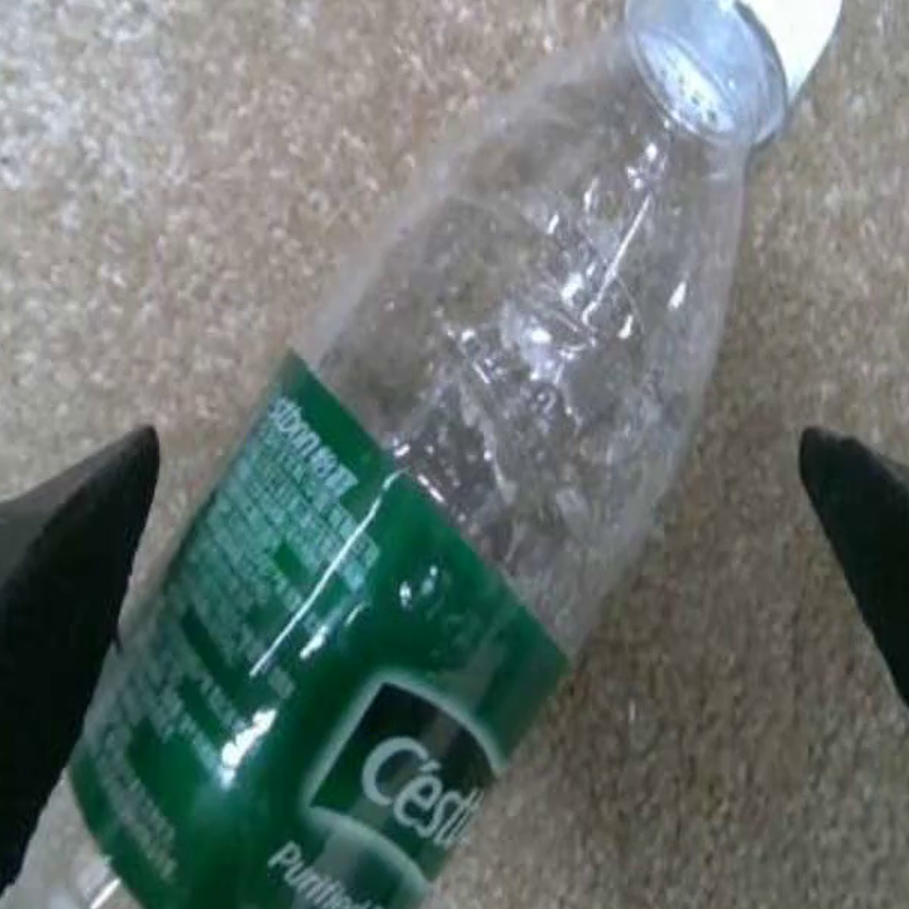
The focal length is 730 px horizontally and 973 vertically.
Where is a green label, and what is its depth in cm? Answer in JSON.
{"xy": [319, 696], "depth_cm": 9.3}
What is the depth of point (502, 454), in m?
0.103
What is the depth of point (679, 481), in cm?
15.3
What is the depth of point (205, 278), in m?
0.153
